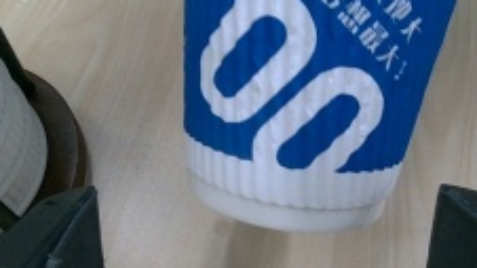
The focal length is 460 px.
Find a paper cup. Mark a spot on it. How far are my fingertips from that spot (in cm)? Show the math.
Where the fingertips would meet: at (261, 214), depth ~ 11.4 cm
Paper cup: at (319, 7), depth ~ 8.6 cm
Forward = object depth - fingertip depth = 8.6 - 11.4 = -2.8 cm
Right of the fingertips ~ 0.9 cm
Down from the fingertips ~ -4.1 cm
Total distance = sqrt(forward**2 + right**2 + down**2) = sqrt((-2.8)**2 + 0.9**2 + (-4.1)**2) = 5.0 cm
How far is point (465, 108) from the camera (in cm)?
20.0
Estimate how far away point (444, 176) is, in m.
0.184
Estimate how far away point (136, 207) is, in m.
0.178
